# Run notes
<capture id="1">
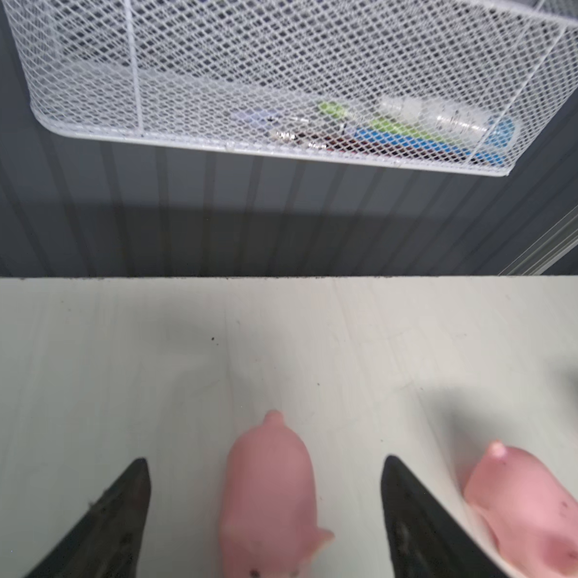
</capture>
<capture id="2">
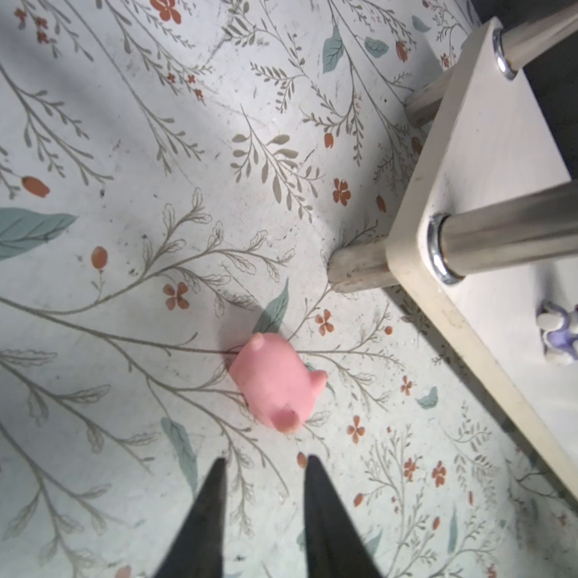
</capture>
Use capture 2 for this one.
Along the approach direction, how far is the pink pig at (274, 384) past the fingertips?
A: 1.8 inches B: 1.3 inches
A

